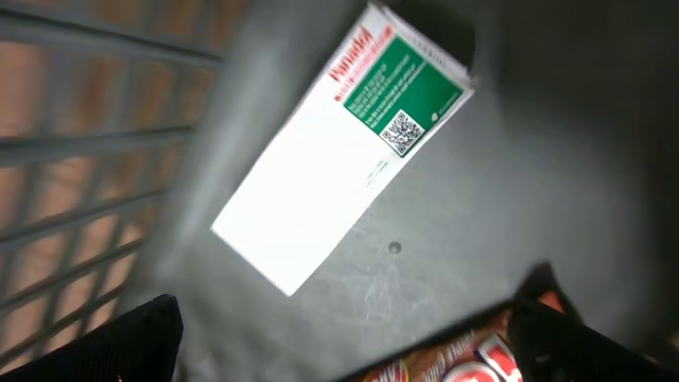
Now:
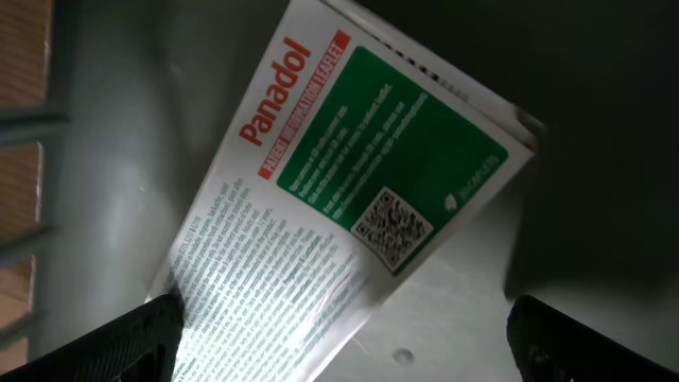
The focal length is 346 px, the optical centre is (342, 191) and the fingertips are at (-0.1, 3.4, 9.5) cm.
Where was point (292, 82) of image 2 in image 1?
[360, 49]
